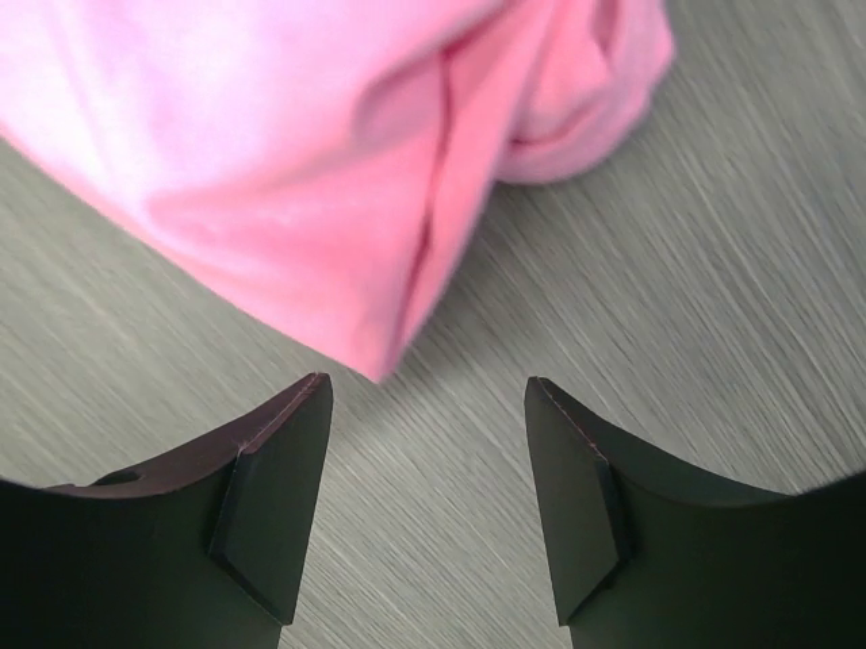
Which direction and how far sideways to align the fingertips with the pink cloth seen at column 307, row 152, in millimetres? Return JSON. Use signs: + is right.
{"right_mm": -32}
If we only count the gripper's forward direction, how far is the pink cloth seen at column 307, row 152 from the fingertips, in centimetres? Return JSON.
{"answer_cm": 4.4}
